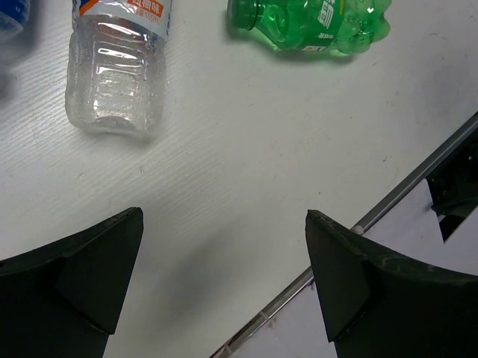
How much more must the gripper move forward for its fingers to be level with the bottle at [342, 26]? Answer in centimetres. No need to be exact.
20
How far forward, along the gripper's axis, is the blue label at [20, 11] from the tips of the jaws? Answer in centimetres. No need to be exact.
12
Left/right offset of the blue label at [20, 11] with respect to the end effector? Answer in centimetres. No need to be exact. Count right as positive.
-13
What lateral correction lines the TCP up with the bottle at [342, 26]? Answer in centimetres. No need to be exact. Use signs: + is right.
11
